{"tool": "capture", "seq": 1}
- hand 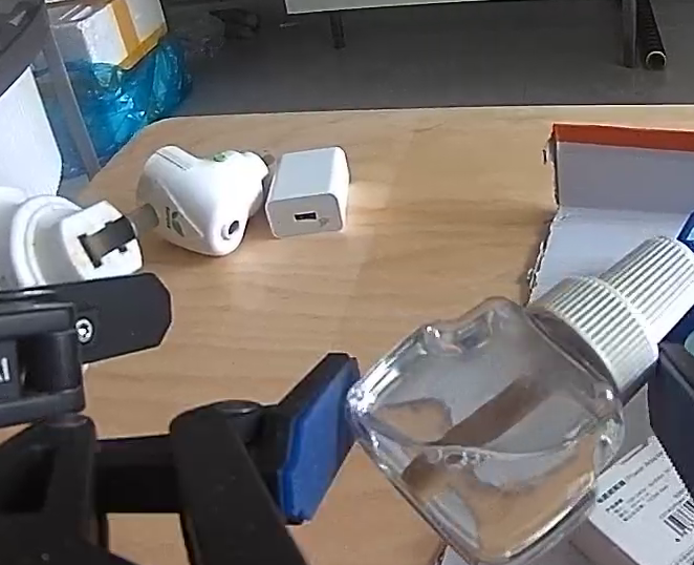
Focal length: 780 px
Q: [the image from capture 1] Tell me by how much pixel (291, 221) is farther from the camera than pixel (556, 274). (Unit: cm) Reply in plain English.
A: Close to 6.5 centimeters.
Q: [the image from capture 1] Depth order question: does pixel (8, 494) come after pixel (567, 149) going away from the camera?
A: No
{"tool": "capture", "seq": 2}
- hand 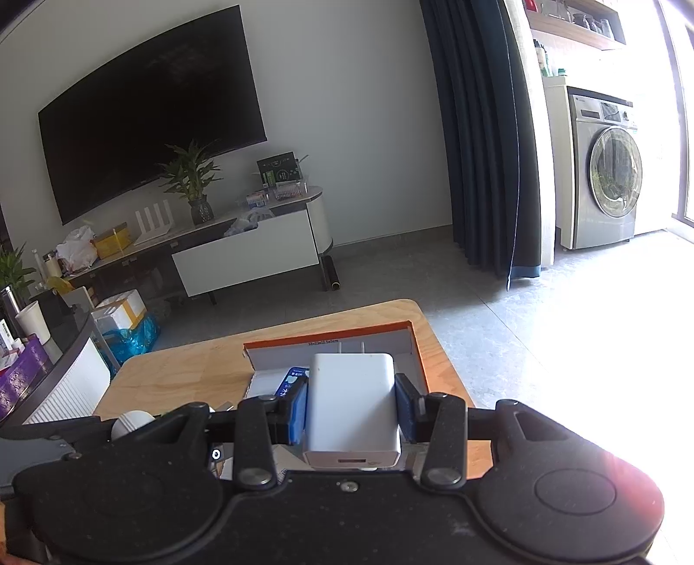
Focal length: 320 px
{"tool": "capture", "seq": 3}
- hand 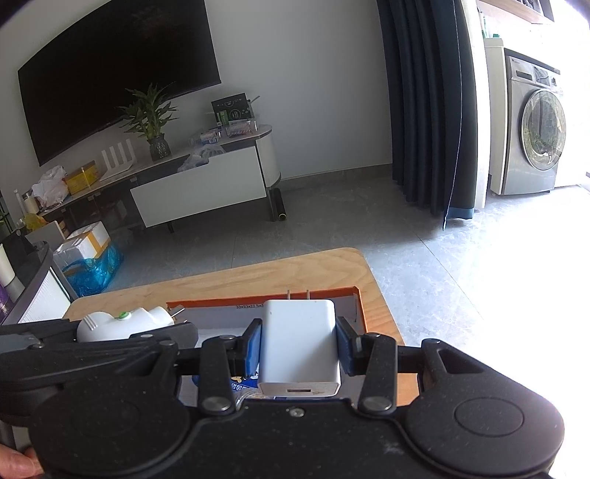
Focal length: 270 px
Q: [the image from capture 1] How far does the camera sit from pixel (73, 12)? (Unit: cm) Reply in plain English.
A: It's roughly 125.2 centimeters from the lens.
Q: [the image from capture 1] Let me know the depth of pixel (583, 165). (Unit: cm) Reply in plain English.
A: Somewhere near 36.6 centimeters.
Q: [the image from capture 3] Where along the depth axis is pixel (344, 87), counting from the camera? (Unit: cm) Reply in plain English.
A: About 122.3 centimeters from the camera.
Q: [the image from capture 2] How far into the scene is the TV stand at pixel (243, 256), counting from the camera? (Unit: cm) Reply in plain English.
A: I'd say 120.8 centimeters.
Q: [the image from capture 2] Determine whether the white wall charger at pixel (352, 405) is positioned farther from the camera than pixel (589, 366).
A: No
